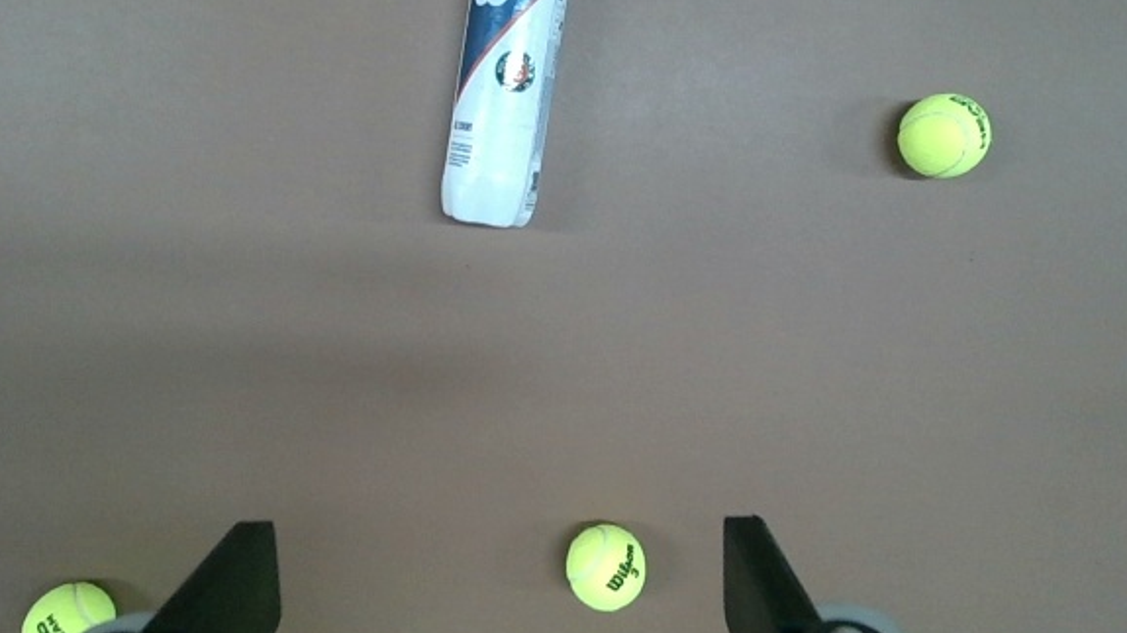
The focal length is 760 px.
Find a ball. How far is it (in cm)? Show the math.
Position in the image: (945, 128)
Edges: (898, 136), (990, 136)
Span in the image = 990 - 898 = 92 px
Real span ≈ 6.8 cm
Depth = focal length * real span / span in the image = 760 * 6.8 / 92 = 56.2 cm
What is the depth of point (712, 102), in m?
0.626
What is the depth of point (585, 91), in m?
0.624
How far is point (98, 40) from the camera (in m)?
0.608
